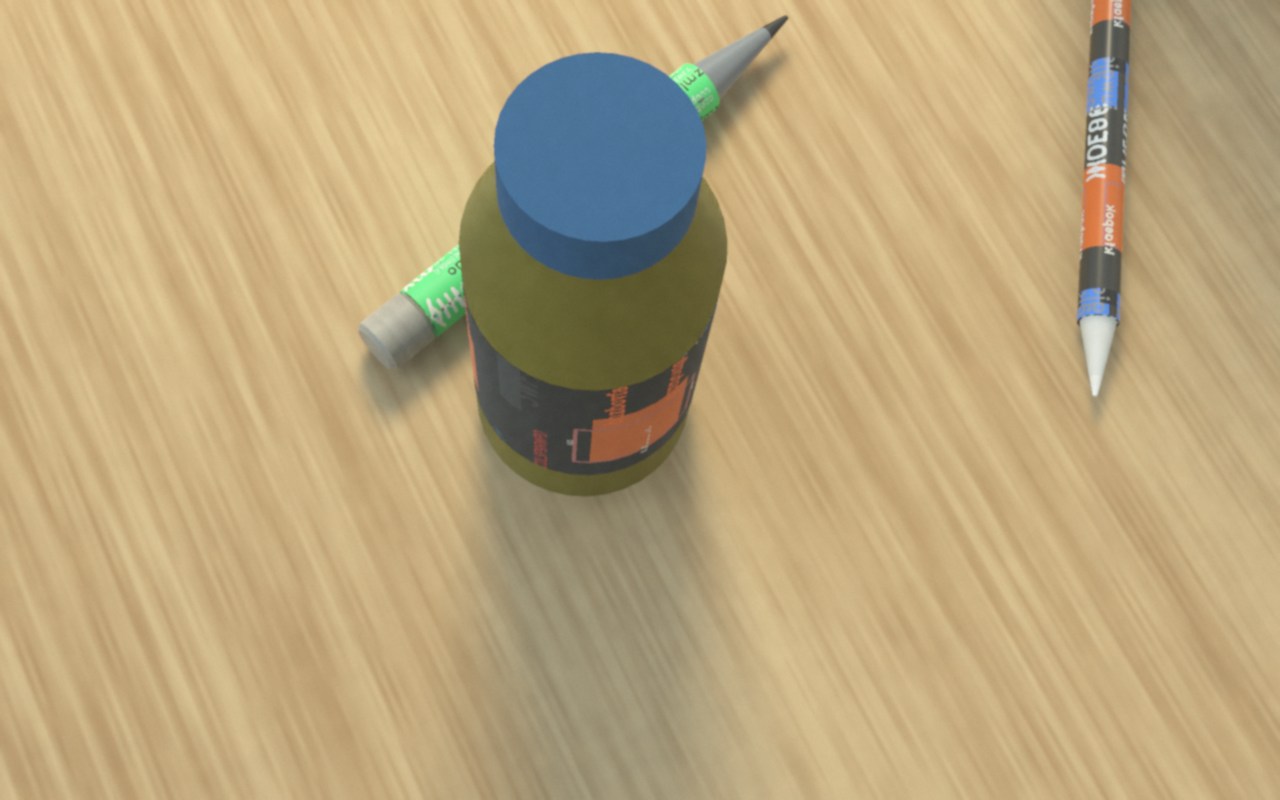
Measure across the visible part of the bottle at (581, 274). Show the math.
Actual size ≈ 4.2 cm
Edge pixels: (463, 288), (726, 259)
Size in the image = √((726 − 463)² + (288 − 259)²) = 265 px
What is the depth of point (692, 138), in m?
0.23
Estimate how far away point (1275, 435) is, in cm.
32.8
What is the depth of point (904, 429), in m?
0.32
